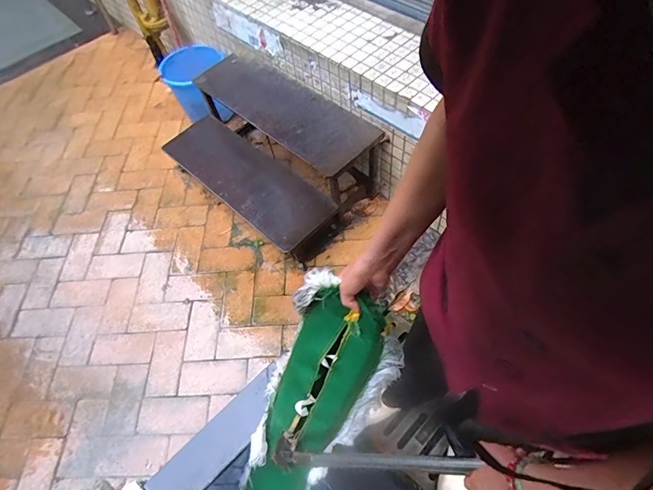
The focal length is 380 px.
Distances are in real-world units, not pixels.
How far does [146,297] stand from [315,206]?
0.721 meters

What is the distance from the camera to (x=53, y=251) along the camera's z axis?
5.295 ft

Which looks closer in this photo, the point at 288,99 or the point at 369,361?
the point at 369,361

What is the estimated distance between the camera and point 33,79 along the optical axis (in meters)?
2.157

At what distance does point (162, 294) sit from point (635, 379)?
147.9 cm

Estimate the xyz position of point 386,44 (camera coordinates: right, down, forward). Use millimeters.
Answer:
(204, -671, 1335)

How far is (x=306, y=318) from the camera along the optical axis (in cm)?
69.2

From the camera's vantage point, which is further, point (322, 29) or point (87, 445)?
point (322, 29)

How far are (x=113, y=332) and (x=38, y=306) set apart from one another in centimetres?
34.7

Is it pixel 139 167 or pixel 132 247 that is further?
pixel 139 167

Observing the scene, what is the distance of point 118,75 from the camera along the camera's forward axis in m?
2.180

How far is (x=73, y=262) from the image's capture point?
5.151ft

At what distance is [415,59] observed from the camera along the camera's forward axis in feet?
4.171

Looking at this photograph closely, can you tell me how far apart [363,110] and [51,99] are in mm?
1723

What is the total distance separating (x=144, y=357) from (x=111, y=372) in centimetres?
11.3

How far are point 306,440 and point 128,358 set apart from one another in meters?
0.856

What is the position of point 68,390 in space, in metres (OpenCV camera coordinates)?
(-0.860, 0.491, 1.283)

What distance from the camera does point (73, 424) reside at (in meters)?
1.230

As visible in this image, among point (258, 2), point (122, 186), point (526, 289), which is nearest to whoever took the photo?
point (526, 289)

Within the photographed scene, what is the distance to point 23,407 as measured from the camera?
1269 millimetres

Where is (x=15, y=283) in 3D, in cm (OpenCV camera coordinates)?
(-121.9, 15.6, 154.5)

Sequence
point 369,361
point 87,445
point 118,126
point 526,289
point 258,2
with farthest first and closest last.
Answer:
1. point 118,126
2. point 258,2
3. point 87,445
4. point 369,361
5. point 526,289

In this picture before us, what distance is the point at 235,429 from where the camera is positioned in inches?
35.11
